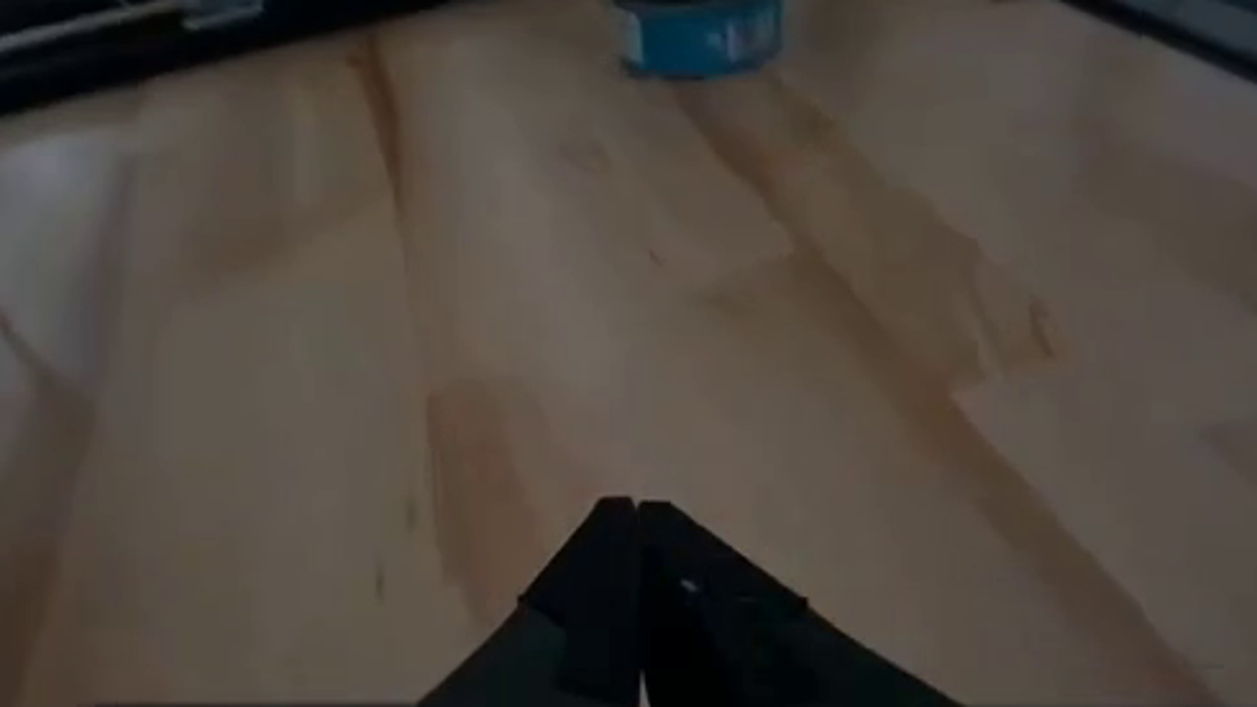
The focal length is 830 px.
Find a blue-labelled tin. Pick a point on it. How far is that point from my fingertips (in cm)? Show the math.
Where the fingertips would meet: at (650, 544), depth ≈ 11.0 cm
Blue-labelled tin: at (697, 14), depth ≈ 38.2 cm
Ahead = object depth - fingertip depth = 38.2 - 11.0 = 27.2 cm
Right of the fingertips ≈ 4.7 cm
Down from the fingertips ≈ -19.7 cm
Distance = √(ahead² + right² + down²) = √(27.2² + 4.7² + (-19.7)²) = 33.9 cm
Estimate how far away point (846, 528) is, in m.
0.200
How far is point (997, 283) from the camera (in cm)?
25.8
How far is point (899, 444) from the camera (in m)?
0.216
